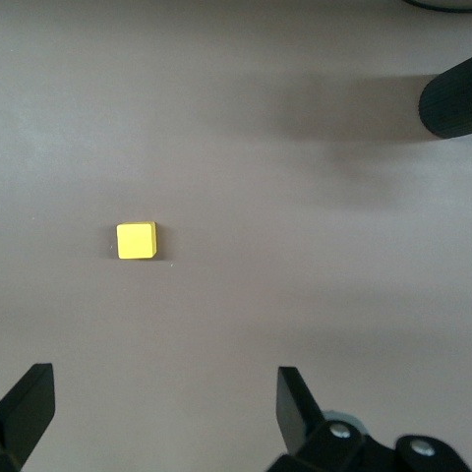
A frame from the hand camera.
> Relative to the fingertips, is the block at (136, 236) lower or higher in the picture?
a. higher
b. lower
a.
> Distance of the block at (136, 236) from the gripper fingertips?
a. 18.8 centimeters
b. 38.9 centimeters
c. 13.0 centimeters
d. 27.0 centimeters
b.
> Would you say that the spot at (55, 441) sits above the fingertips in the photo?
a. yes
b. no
b.
